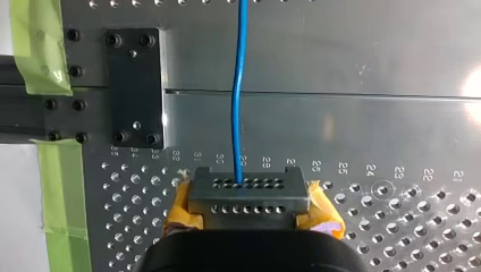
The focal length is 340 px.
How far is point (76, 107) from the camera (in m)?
0.310
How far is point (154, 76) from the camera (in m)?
0.282
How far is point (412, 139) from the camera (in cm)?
25.0
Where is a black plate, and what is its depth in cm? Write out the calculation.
Position in the image: (133, 85)
Opposite edges: (129, 29), (137, 146)
Apparent span = sqrt((137 - 129)^2 + (146 - 29)^2) = 117 px
Real span: about 9.8 cm
Distance = focal length * real span / apparent span = 340 * 9.8 / 117 = 28.5 cm
